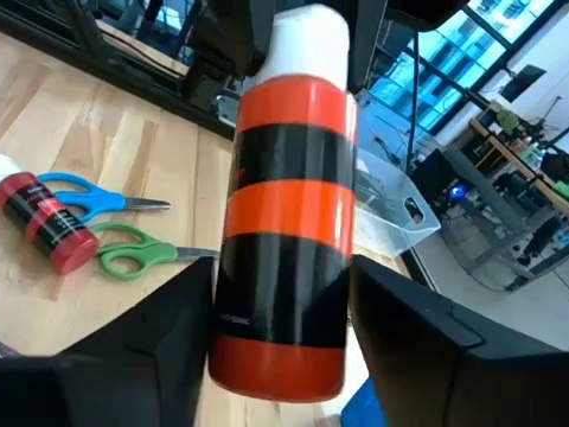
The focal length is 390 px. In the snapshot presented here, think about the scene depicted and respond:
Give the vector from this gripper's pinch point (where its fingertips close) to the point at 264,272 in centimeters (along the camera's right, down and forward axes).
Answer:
(-0.6, -0.4, -2.2)

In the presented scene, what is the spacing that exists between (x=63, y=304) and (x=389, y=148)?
166.60 inches

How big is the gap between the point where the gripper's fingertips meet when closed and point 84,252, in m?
0.21

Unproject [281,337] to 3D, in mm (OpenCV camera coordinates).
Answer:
(-1, 27, 85)

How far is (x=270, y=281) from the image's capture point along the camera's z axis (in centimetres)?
8.7

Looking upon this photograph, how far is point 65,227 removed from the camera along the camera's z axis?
25.3 cm

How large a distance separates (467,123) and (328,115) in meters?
4.10

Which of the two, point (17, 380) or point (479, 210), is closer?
point (17, 380)

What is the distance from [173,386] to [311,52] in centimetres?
8.5

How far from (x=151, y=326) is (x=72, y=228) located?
0.744 ft

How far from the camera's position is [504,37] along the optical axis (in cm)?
412.9

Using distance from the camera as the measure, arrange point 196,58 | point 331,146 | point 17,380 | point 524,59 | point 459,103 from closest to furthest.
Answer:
point 17,380
point 331,146
point 196,58
point 524,59
point 459,103

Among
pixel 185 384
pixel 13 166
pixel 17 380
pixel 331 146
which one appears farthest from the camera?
pixel 13 166

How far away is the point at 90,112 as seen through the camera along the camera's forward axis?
1.349 feet

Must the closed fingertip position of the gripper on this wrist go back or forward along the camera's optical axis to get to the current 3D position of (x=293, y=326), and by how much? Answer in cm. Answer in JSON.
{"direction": "back", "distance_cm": 2.4}

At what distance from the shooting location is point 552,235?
3.28 meters

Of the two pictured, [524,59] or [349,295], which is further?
[524,59]

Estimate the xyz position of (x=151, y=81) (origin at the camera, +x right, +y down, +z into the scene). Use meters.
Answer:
(-0.175, -0.174, 0.494)

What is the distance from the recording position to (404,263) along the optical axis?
59.9 centimetres

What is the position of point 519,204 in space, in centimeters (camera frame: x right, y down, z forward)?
(192.9, -7.4, 332.9)

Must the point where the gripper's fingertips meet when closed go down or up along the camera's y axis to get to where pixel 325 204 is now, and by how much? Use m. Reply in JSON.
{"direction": "up", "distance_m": 0.020}

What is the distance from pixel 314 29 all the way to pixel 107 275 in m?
0.25

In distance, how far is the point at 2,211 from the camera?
0.27 metres

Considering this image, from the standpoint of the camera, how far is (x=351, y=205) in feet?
0.34

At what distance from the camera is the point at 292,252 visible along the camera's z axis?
3.50 inches

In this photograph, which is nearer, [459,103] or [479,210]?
[479,210]

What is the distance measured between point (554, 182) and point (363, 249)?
3287 millimetres
